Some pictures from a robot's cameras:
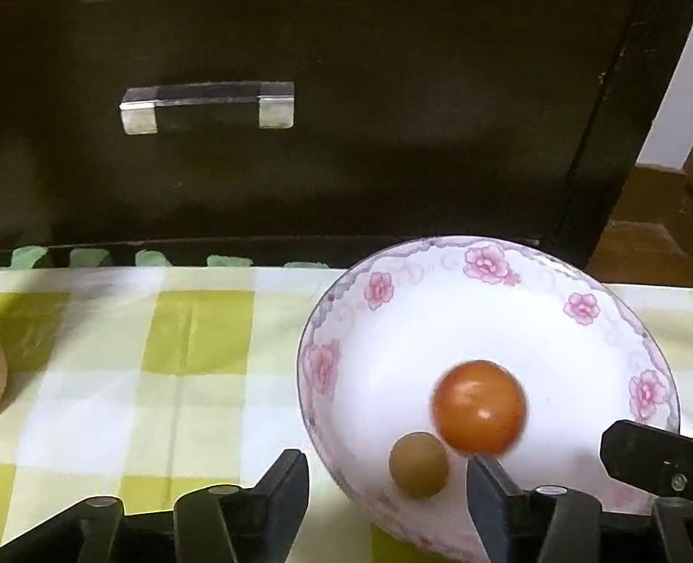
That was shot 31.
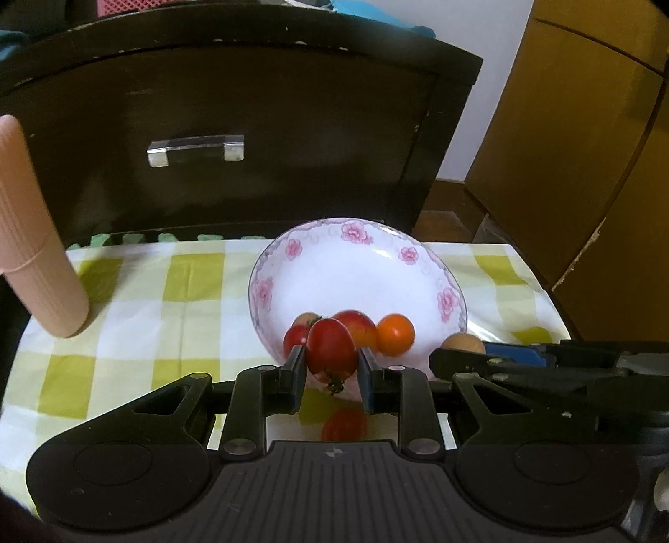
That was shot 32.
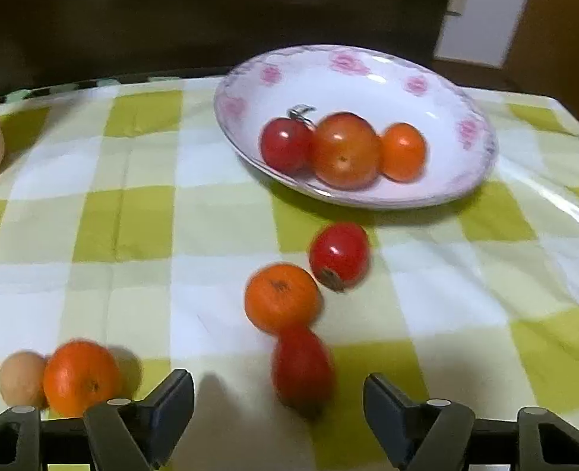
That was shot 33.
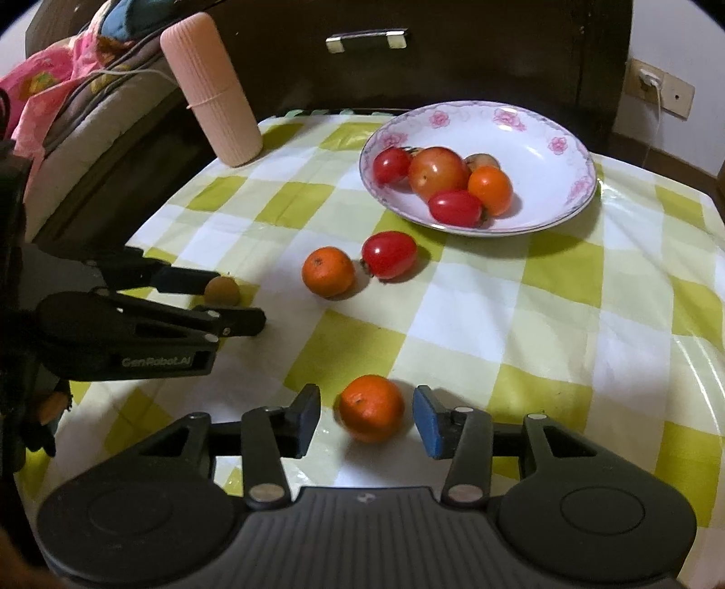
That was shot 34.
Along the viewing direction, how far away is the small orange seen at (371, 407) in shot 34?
5.5 inches

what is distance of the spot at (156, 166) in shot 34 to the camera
15.2 inches

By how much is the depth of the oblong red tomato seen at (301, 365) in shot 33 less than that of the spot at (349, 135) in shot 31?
6.0 inches

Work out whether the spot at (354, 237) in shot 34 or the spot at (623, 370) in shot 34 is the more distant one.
The spot at (354, 237) in shot 34

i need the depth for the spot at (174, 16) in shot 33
13.5 inches

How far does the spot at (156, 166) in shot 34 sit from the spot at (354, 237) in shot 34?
14.2 inches

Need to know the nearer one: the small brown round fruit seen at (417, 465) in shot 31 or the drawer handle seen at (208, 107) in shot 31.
The small brown round fruit

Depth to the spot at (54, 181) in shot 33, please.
10.3 inches

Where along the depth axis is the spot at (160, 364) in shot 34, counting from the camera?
5.1 inches

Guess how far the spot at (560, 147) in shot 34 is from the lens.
8.9 inches

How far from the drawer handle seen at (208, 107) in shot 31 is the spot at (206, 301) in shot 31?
4.2 inches

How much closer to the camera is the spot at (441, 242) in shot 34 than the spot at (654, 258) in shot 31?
25.0 inches

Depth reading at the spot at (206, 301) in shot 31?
12.3 inches

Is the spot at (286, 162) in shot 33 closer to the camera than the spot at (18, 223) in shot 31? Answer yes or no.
Yes

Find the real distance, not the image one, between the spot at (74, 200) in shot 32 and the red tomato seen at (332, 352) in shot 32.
12.8 inches

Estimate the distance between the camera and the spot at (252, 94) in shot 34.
15.9 inches

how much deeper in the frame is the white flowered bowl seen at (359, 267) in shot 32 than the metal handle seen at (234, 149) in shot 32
2.0 inches

